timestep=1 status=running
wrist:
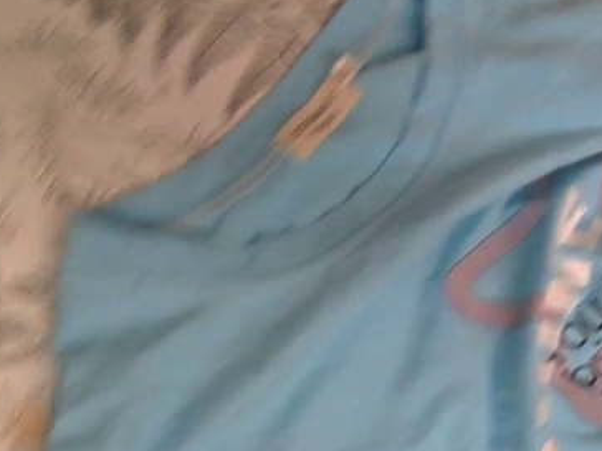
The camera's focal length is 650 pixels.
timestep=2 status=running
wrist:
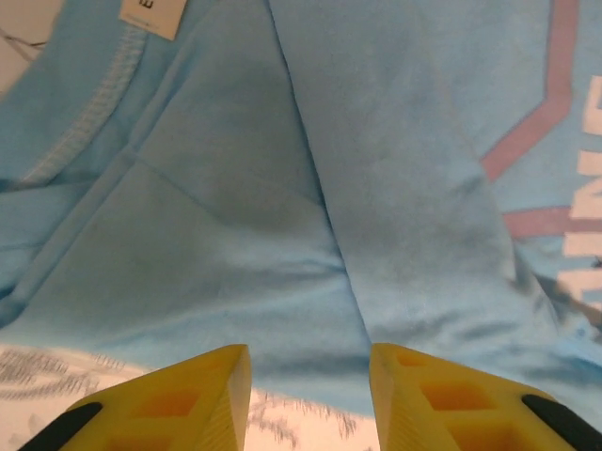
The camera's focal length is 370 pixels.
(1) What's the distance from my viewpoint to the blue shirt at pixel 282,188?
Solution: ~5.0 in.
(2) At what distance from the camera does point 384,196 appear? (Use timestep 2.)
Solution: ~5.2 in.
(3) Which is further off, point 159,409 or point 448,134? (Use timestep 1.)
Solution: Point 448,134.
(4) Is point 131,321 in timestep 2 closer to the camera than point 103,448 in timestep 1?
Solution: Yes.
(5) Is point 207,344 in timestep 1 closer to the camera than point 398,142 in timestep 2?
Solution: No.
